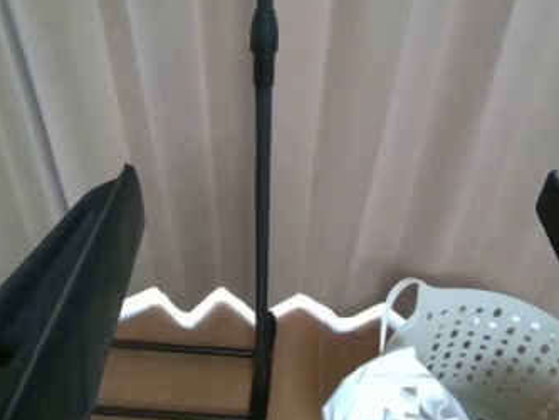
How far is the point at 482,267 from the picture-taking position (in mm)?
1222

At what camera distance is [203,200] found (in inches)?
45.88

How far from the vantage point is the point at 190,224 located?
3.853 ft

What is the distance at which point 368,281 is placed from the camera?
1270 mm

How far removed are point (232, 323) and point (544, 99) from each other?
0.848 m

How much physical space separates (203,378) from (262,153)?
2.175 ft

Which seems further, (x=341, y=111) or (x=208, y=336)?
(x=208, y=336)

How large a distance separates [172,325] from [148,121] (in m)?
0.562

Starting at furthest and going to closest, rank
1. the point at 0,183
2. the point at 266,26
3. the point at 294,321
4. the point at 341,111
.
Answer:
the point at 294,321 → the point at 0,183 → the point at 341,111 → the point at 266,26

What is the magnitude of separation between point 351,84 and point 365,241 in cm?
36.0

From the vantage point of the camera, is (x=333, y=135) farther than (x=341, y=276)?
No

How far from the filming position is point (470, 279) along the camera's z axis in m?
1.249

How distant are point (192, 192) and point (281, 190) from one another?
0.594 feet

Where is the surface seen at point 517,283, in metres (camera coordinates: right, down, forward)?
(0.559, 0.171, 1.252)

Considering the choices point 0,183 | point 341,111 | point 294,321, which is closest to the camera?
point 341,111

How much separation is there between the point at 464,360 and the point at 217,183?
630 millimetres

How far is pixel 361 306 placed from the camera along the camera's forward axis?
4.387 ft

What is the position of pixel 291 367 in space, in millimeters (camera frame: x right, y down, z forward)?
(29, 361, 1251)

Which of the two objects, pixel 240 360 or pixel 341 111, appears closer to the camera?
pixel 341 111

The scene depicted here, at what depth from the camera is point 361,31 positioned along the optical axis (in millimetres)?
879

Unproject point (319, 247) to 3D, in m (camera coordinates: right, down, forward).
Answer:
(0.094, 0.087, 1.245)

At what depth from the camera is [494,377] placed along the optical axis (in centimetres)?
111.2

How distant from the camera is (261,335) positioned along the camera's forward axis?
41.19 inches
